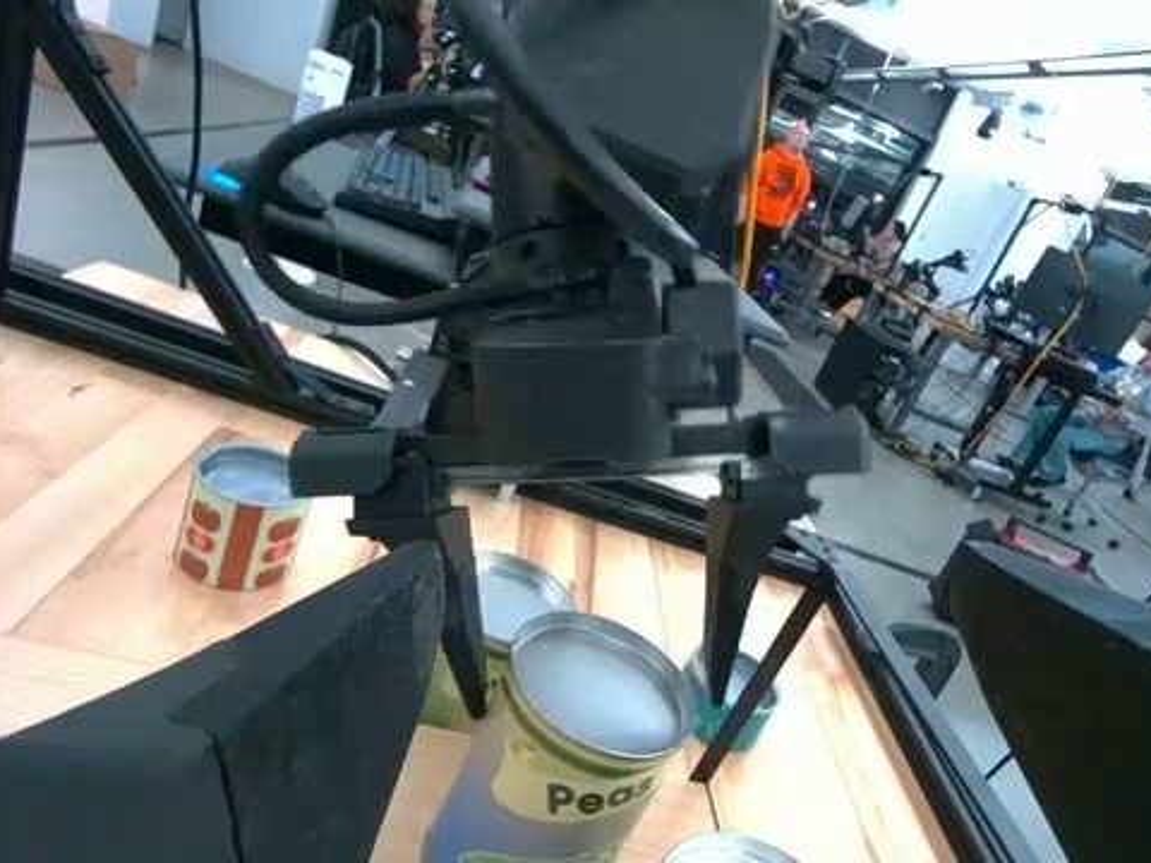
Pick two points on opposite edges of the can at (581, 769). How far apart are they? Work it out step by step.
Physical span ≈ 5.9 cm
Opposite edges: (482, 725), (648, 799)
Span in pixels = √((648 − 482)² + (799 − 725)²) = 182 px
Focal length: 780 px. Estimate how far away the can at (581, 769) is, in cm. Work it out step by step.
Depth = focal length × physical span ÷ span in pixels = 780 × 5.9 ÷ 182 = 25.3 cm
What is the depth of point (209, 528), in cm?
40.8
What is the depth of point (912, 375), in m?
4.711
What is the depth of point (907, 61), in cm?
475.1
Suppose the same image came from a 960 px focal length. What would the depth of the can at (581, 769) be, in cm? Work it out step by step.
Depth = focal length × physical span ÷ span in pixels = 960 × 5.9 ÷ 182 = 31.1 cm
